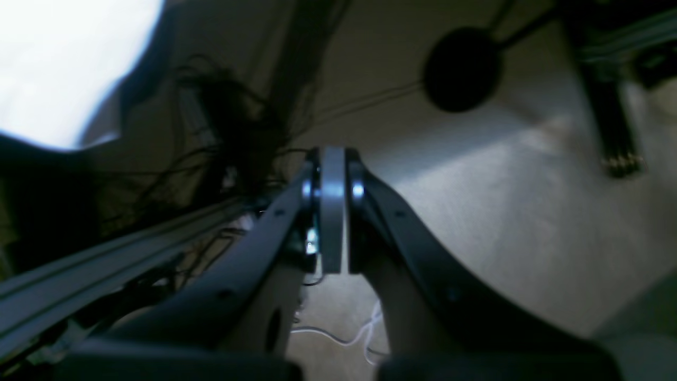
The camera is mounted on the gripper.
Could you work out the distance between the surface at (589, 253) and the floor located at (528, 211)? 22.8 cm
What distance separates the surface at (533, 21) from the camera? 75.9 cm
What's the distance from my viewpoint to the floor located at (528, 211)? 82.8 cm
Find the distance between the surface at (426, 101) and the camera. 79.6 cm
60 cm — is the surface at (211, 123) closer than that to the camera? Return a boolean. false
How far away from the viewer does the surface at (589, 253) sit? 84.0 cm
